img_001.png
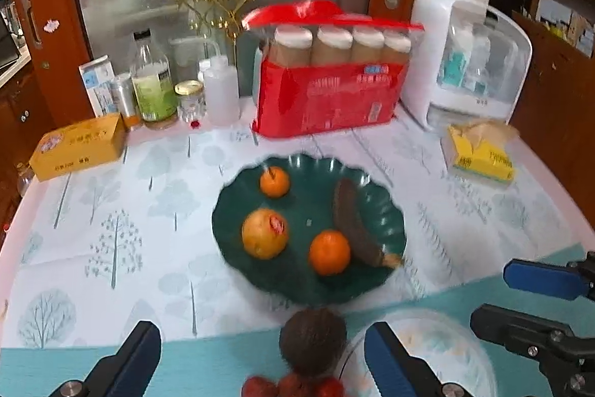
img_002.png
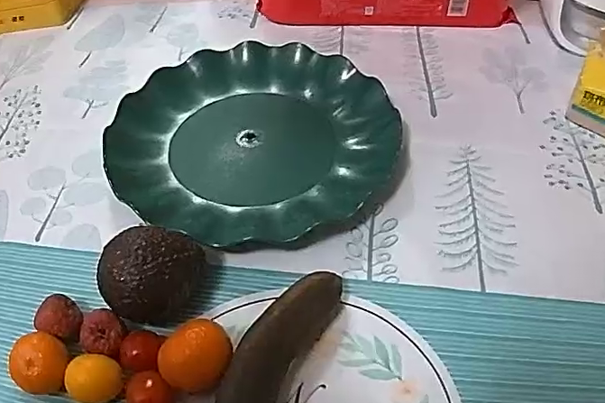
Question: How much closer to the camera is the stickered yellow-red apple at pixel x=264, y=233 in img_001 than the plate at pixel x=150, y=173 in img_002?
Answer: 101 millimetres

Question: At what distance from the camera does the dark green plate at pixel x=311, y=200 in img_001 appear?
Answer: Roughly 417 millimetres

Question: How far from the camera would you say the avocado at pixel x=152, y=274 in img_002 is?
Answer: Roughly 324 millimetres

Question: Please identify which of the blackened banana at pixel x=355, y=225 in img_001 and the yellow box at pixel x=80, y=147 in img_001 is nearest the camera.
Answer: The blackened banana

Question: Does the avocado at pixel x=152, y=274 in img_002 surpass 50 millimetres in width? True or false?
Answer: True

